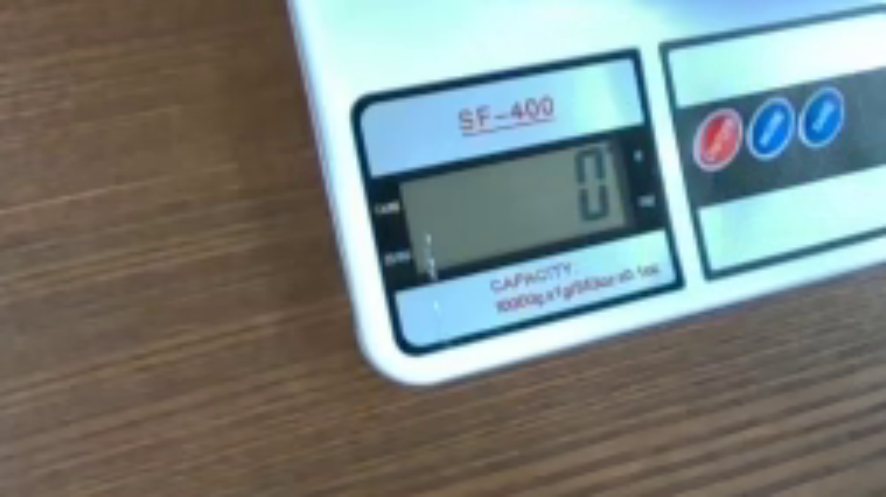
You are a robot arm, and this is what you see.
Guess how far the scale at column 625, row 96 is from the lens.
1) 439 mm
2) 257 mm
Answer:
2) 257 mm
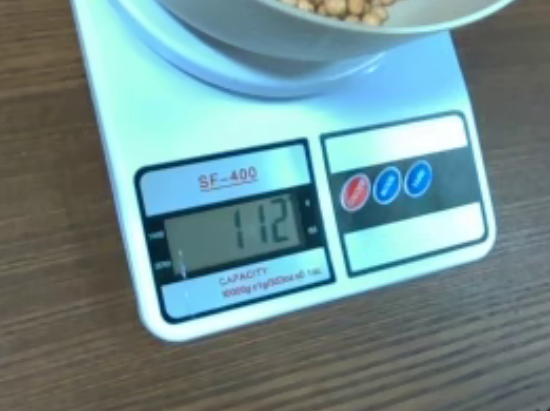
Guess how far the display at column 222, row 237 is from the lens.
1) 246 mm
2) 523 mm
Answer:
1) 246 mm
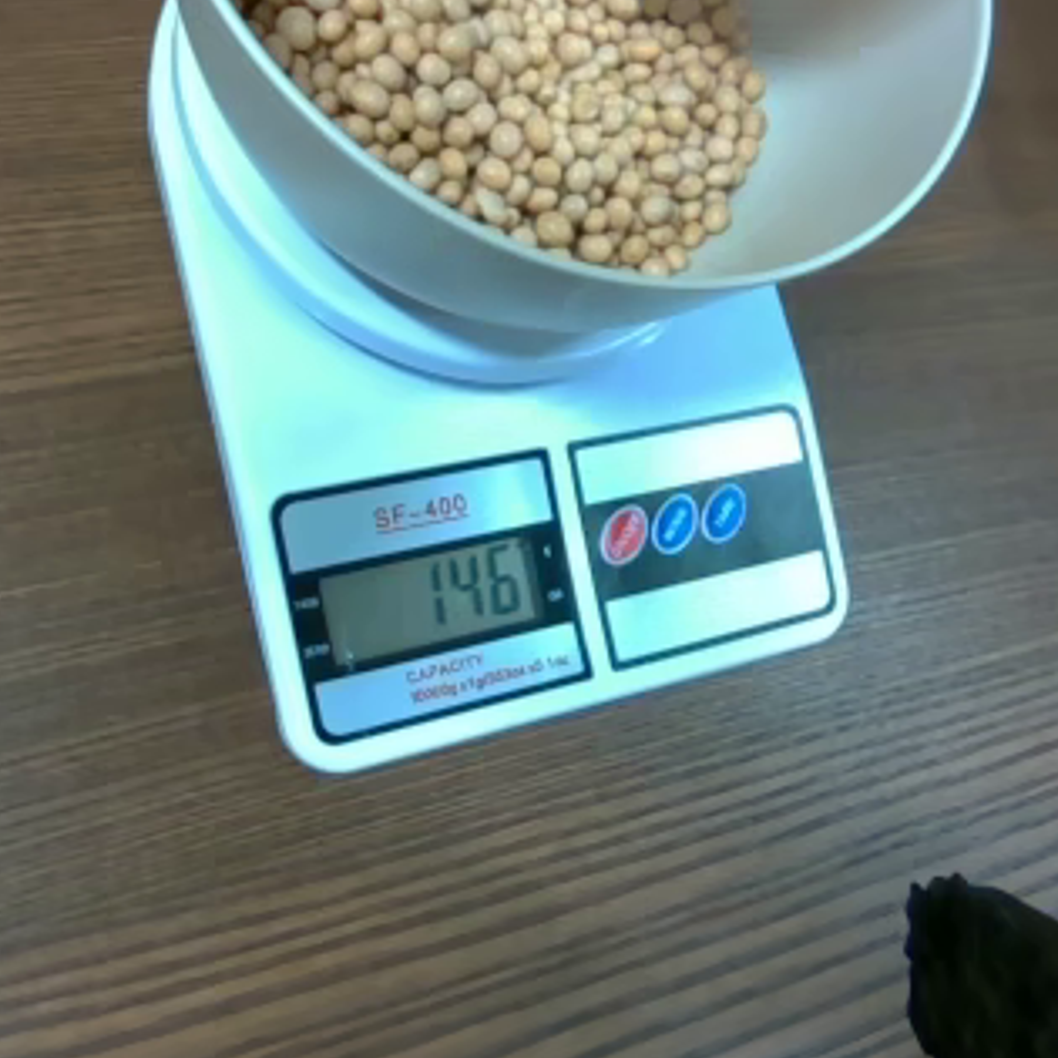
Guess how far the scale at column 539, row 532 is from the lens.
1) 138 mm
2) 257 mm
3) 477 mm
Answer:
2) 257 mm
